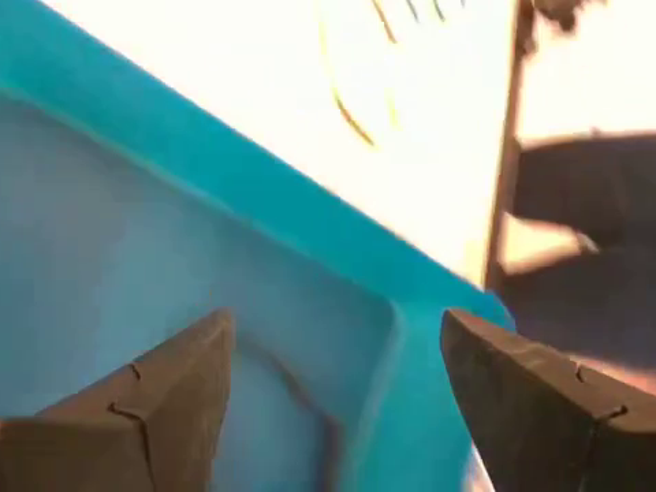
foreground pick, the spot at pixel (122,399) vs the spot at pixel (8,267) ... the spot at pixel (122,399)
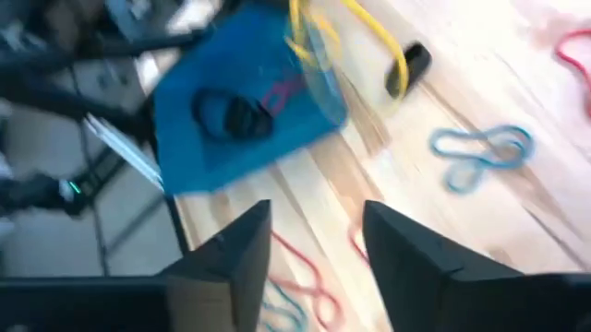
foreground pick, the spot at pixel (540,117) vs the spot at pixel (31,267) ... the spot at pixel (540,117)
